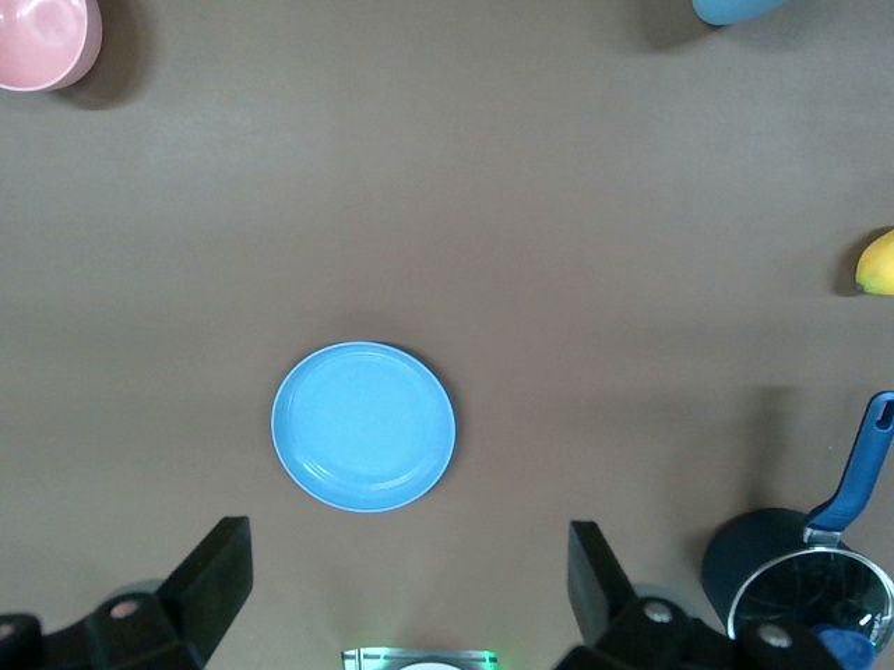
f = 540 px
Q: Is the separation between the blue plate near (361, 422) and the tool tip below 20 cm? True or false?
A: False
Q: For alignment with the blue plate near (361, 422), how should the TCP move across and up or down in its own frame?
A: Left 8.4 cm, down 8.5 cm
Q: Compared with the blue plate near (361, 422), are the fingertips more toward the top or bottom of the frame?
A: Bottom
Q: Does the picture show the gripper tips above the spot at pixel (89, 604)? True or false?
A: True
